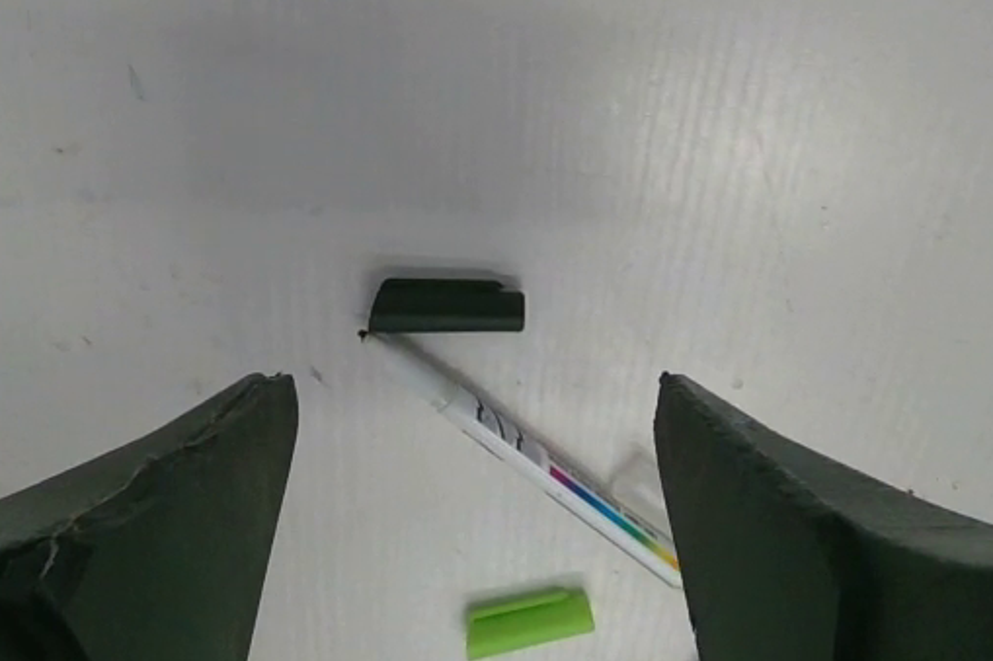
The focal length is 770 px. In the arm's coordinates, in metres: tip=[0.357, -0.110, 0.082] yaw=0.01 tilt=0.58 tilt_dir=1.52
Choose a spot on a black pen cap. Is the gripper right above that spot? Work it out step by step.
Black pen cap: pixel (447, 305)
Spot straight below the gripper: (467, 304)
Offset right in the image: about -0.005 m
Offset up in the image: about -0.001 m
Image right, in the arm's axes = (cos(yaw), sin(yaw)) = (cos(0.01), sin(0.01)) = (1.000, 0.010)
Image up, in the arm's axes = (-sin(yaw), cos(yaw)) = (-0.010, 1.000)
Move = offset right * image right + offset up * image up = -0.005 * (1.000, 0.010) + (-0.001) * (-0.010, 1.000) = (-0.005, -0.001) m
New position = tip + move = (0.357, -0.110) + (-0.005, -0.001) = (0.352, -0.111) m
Length of the move = sqrt((-0.005)^2 + (-0.001)^2) = 0.005 m
Lined up (within 0.02 m)? 0.005 < 0.02, so yes
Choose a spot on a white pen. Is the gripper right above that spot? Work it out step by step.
White pen: pixel (529, 459)
Spot straight below the gripper: (467, 304)
Offset right in the image: about 0.018 m
Offset up in the image: about -0.047 m
Image right, in the arm's axes = (cos(yaw), sin(yaw)) = (cos(0.01), sin(0.01)) = (1.000, 0.010)
Image up, in the arm's axes = (-sin(yaw), cos(yaw)) = (-0.010, 1.000)
Move = offset right * image right + offset up * image up = 0.018 * (1.000, 0.010) + (-0.047) * (-0.010, 1.000) = (0.018, -0.047) m
New position = tip + move = (0.357, -0.110) + (0.018, -0.047) = (0.375, -0.157) m
Length of the move = sqrt(0.018^2 + (-0.047)^2) = 0.050 m
Lined up (within 0.02 m)? 0.050 >= 0.02, so no
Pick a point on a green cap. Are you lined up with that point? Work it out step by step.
Green cap: pixel (531, 622)
Spot straight below the gripper: (467, 304)
Offset right in the image: about 0.020 m
Offset up in the image: about -0.107 m
Image right, in the arm's axes = (cos(yaw), sin(yaw)) = (cos(0.01), sin(0.01)) = (1.000, 0.010)
Image up, in the arm's axes = (-sin(yaw), cos(yaw)) = (-0.010, 1.000)
Move = offset right * image right + offset up * image up = 0.020 * (1.000, 0.010) + (-0.107) * (-0.010, 1.000) = (0.021, -0.107) m
New position = tip + move = (0.357, -0.110) + (0.021, -0.107) = (0.378, -0.217) m
Length of the move = sqrt(0.021^2 + (-0.107)^2) = 0.109 m
Lined up (within 0.02 m)? 0.109 >= 0.02, so no
